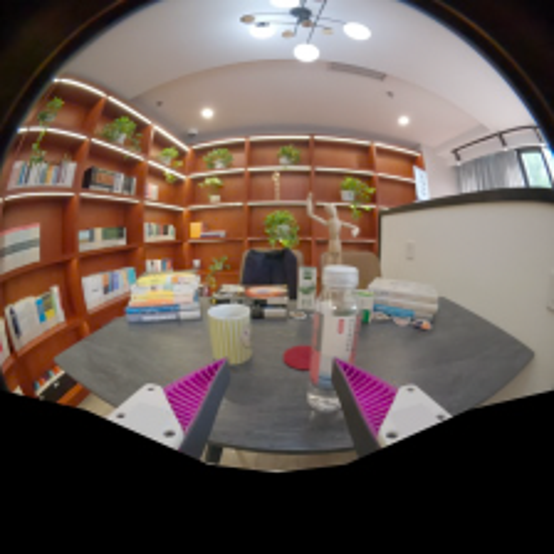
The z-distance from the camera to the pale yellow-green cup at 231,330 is 13.9 inches.
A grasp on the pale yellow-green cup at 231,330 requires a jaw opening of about 2.8 inches.
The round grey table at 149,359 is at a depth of 13.7 inches.
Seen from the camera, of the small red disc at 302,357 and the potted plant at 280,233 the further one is the potted plant.
